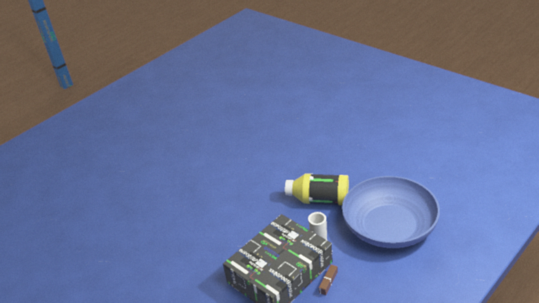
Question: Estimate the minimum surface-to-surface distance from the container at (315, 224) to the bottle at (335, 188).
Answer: 0.061 m

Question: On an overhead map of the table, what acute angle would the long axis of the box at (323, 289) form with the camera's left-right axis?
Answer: 64 degrees

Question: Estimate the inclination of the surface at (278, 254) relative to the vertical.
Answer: 90 degrees

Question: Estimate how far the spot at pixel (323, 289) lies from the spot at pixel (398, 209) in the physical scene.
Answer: 0.238 m

